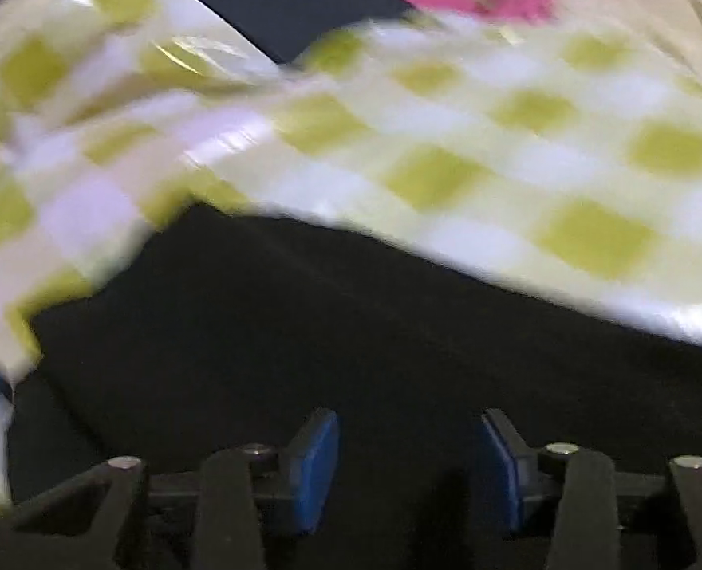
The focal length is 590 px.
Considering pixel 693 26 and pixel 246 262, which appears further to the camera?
pixel 693 26

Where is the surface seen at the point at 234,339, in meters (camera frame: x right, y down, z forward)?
(-0.045, 0.021, 0.224)

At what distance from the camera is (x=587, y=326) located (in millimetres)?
211

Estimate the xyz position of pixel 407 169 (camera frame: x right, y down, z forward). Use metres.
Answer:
(0.035, -0.072, 0.366)

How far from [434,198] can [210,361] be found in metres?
0.175

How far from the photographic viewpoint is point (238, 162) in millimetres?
385

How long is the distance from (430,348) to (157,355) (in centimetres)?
10.7

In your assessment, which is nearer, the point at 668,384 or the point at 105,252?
the point at 668,384

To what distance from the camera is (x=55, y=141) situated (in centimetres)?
42.5

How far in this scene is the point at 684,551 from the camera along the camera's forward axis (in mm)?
61

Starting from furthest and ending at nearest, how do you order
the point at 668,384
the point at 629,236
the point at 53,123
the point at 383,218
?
the point at 53,123, the point at 383,218, the point at 629,236, the point at 668,384

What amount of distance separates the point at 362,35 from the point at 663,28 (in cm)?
34.8

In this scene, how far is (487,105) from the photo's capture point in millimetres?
422

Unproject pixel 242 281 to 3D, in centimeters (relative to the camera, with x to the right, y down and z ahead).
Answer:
(-4.4, -0.2, 23.8)

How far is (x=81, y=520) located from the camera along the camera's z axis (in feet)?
0.252

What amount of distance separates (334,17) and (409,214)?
1.140 ft

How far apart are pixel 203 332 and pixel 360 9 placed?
1.623 feet

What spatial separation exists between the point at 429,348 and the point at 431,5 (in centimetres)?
56.5

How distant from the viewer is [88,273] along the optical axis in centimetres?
33.7

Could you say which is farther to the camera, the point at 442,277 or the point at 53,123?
the point at 53,123

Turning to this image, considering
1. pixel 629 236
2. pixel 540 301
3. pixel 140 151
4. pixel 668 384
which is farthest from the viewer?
pixel 140 151

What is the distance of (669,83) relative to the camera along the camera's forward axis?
0.392 metres

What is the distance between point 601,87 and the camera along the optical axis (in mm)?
411
